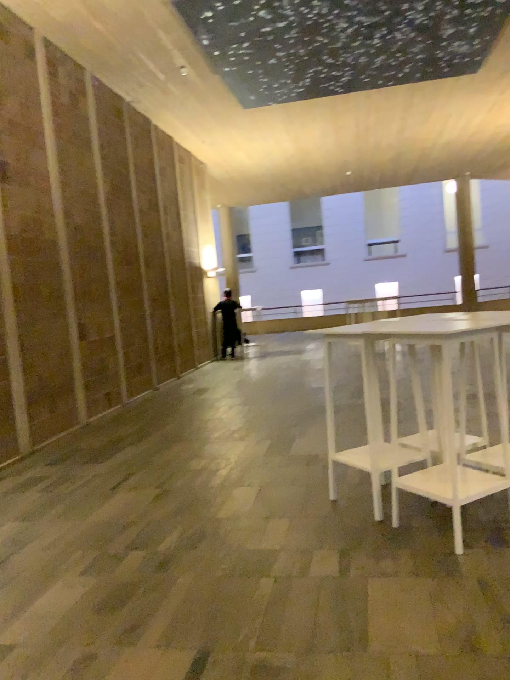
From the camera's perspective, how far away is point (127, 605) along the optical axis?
2.73 metres

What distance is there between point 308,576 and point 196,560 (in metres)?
0.66

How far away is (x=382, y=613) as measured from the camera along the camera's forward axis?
246cm

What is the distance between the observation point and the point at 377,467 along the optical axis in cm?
350

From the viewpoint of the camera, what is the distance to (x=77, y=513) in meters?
4.06

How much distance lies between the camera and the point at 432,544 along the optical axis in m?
3.09

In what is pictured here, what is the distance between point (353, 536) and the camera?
328cm

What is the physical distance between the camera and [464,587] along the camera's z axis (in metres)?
2.62

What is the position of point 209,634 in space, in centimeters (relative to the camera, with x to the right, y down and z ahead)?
(-19, 130, 244)

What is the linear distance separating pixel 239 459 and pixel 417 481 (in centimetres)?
200

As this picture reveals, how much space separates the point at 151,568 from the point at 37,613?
61cm

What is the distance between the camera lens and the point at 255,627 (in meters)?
2.46

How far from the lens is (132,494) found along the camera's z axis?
4.35 m

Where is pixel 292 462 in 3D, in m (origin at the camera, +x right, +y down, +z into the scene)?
(0.32, 1.09, 4.76)

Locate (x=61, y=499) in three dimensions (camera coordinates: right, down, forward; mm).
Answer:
(-1494, 1293, 4375)
